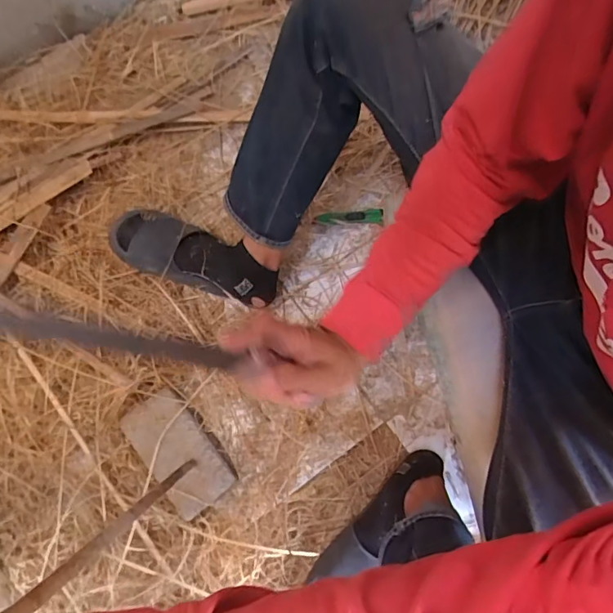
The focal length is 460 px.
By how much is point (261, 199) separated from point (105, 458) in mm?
544

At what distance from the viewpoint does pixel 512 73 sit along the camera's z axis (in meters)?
0.34

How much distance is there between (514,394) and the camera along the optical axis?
48.4 cm

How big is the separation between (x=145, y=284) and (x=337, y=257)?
38.1 cm

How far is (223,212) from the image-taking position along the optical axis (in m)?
0.94

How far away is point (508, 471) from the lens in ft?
1.45

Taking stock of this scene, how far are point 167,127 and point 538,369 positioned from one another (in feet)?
2.79

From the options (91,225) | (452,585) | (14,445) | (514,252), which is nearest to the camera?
(452,585)

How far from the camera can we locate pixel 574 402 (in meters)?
0.48

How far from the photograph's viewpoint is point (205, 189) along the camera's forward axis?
958mm

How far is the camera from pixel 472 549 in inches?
11.58

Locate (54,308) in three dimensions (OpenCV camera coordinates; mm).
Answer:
(-467, 4, 853)

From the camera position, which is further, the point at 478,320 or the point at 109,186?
the point at 109,186

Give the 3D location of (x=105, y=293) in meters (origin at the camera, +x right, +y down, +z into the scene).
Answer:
(-0.385, -0.024, 0.880)

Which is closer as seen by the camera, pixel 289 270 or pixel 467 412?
pixel 467 412

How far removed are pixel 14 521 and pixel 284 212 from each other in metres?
0.70

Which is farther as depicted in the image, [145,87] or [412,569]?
[145,87]

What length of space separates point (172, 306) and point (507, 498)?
0.68 m

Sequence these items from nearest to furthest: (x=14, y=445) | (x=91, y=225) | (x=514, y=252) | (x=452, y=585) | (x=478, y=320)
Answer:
(x=452, y=585), (x=514, y=252), (x=478, y=320), (x=14, y=445), (x=91, y=225)

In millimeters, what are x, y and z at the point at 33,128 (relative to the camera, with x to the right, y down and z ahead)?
(-562, -366, 946)

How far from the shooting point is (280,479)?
32.00 inches

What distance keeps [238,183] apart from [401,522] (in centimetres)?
56.8

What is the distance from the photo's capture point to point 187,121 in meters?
0.97
